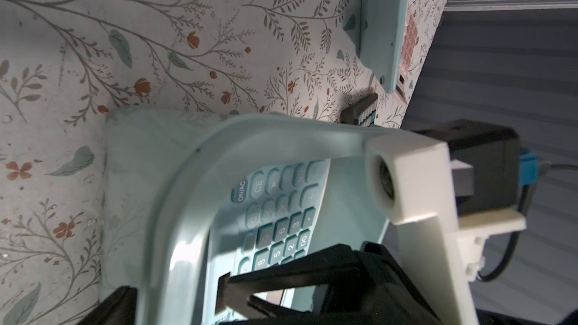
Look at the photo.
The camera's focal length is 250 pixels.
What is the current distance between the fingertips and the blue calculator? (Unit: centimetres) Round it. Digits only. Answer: 9
